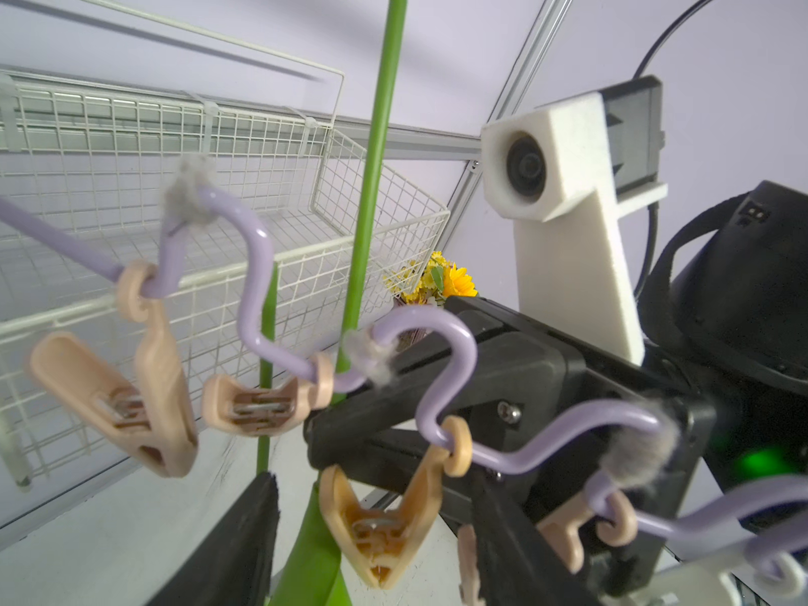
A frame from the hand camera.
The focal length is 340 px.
Question: gripper has to go left to reach the beige clothespin at (x=283, y=407)?
Answer: Yes

Question: Tell me whether the hand should shift up or down, as the wrist camera sees it, to point at the peach clothespin at (x=142, y=417).
Answer: Up

Question: how far ahead along the gripper direction is the beige clothespin at (x=283, y=407)
I need it in centimeters.
Answer: 0.9 cm

Question: Need the vertical delta between the gripper's pointing axis and the beige clothespin at (x=283, y=407) in end-effector coordinates. I need it in centimeters.
Answer: 2.1 cm up

Question: How far does the camera sit from the peach clothespin at (x=142, y=417), in centimeters?
Answer: 8.8 cm

